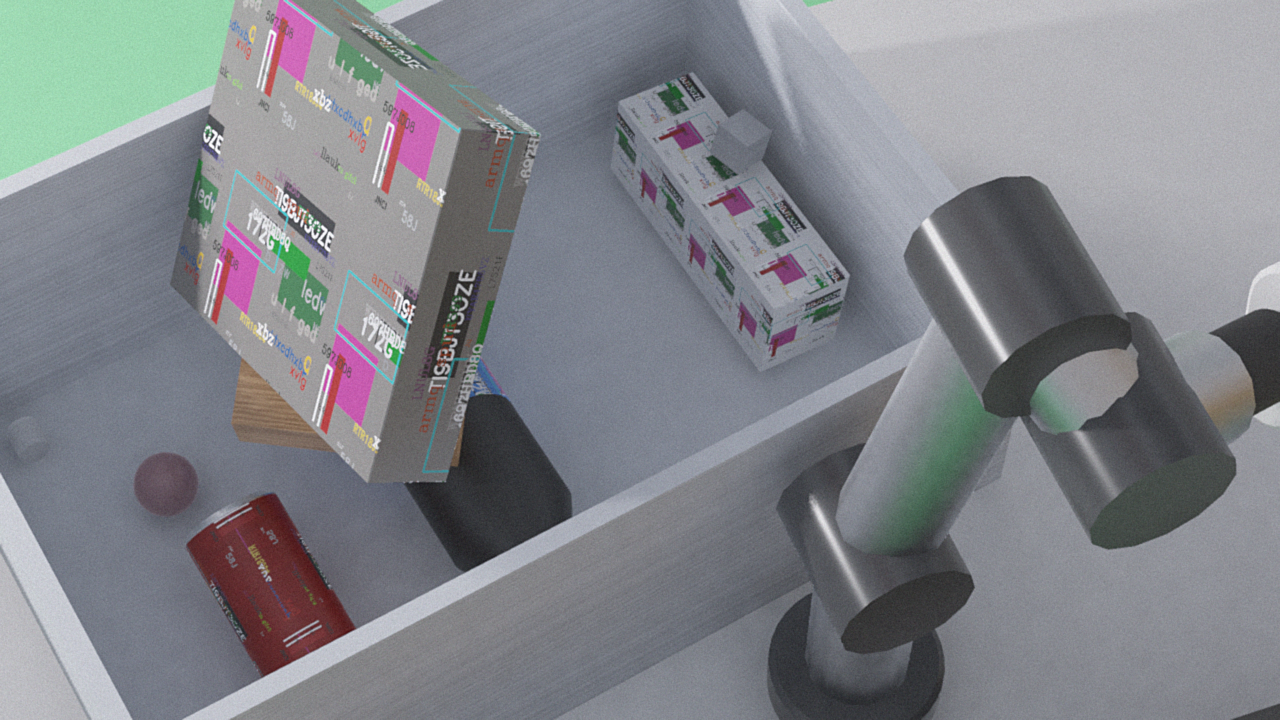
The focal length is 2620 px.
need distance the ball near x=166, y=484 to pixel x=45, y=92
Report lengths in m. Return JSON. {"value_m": 1.5}
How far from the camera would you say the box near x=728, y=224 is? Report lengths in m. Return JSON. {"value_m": 1.8}
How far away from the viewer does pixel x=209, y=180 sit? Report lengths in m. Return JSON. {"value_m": 1.6}
